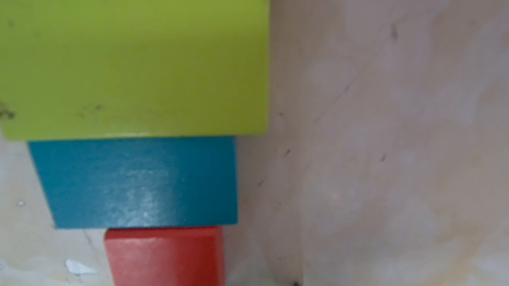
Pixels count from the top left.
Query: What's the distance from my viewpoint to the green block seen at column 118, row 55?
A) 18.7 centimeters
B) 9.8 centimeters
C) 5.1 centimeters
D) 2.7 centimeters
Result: C
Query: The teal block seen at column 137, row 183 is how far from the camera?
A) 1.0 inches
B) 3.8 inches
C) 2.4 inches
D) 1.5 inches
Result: C
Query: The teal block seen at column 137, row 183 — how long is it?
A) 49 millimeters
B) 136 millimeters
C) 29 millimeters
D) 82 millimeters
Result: A
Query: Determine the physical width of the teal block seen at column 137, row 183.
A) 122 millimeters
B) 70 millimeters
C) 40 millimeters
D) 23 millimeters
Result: D
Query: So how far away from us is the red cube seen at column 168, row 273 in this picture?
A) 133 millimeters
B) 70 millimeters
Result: B
